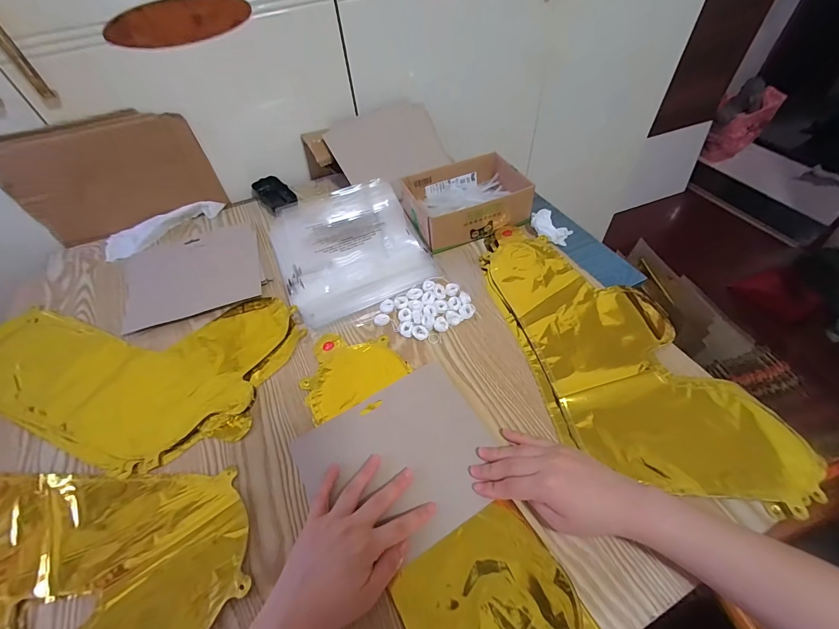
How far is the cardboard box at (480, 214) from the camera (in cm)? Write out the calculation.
Edges: (410, 220), (532, 182)
True span ≈ 21.3 cm
Span in the image = √((532 − 410)² + (220 − 182)²) = 128 px
Focal length ≈ 360 px
Distance from the camera = focal length × true span ÷ span in the image = 360 × 21.3 ÷ 128 = 59.9 cm
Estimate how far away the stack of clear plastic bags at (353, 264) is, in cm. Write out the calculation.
Edges: (282, 278), (408, 223)
True span ≈ 22.5 cm
Span in the image = √((408 − 282)² + (278 − 223)²) = 137 px
Distance from the camera = focal length × true span ÷ span in the image = 360 × 22.5 ÷ 137 = 59.1 cm
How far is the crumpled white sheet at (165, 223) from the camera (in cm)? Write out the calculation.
Edges: (104, 254), (221, 202)
True span ≈ 22.4 cm
Span in the image = √((221 − 104)² + (254 − 202)²) = 128 px
Distance from the camera = focal length × true span ÷ span in the image = 360 × 22.4 ÷ 128 = 63.0 cm
